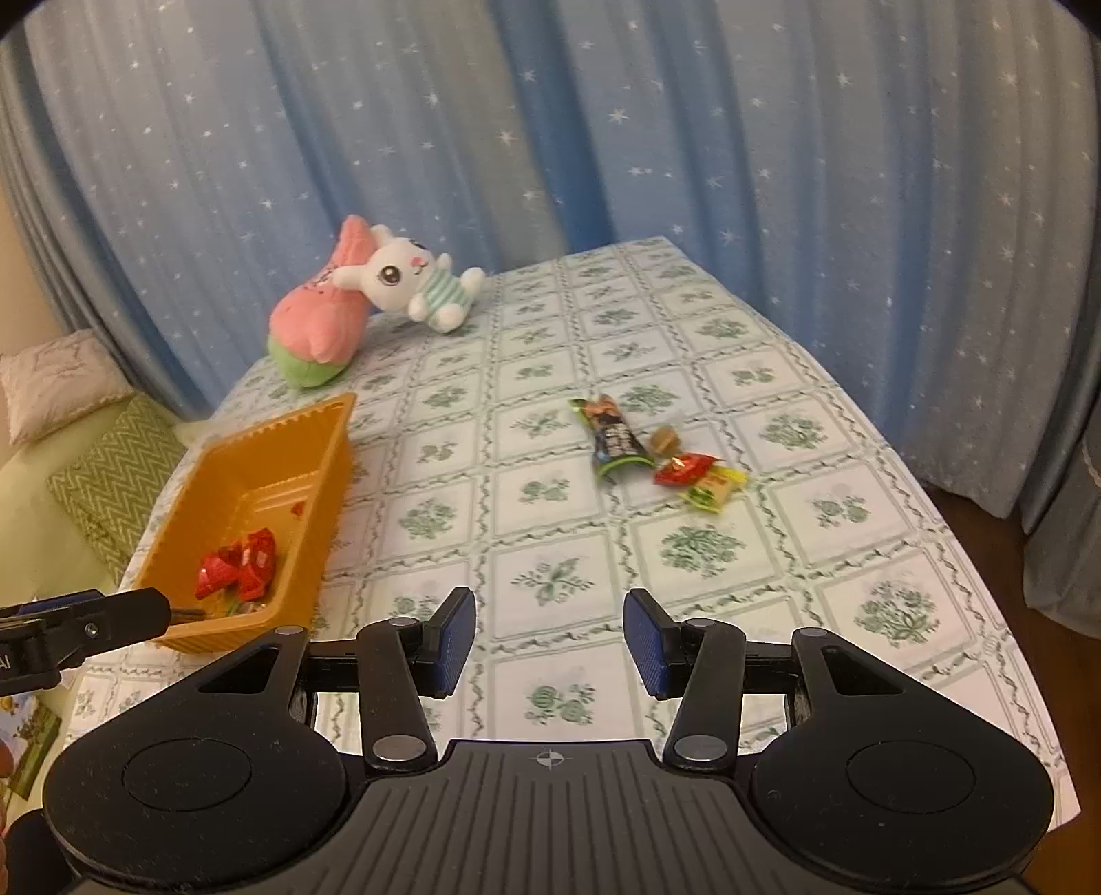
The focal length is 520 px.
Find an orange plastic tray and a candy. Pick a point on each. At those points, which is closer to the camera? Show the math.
Orange plastic tray: at (246, 482), depth ≈ 52.1 cm
Candy: at (682, 470), depth ≈ 35.7 cm
Comparison: 35.7 < 52.1
Closer: candy
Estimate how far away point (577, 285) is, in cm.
70.3
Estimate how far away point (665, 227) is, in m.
0.819
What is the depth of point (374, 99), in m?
0.703
